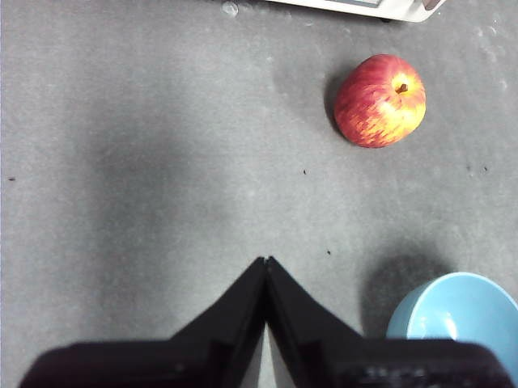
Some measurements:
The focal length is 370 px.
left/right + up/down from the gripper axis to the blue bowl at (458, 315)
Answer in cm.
right: 16.4 cm / down: 13.7 cm

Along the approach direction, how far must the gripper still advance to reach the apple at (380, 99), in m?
0.195 m

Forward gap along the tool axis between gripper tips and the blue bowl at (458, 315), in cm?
15.5 cm

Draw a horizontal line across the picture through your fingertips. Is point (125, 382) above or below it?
below

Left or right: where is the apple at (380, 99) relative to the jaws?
right

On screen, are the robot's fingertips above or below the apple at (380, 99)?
below

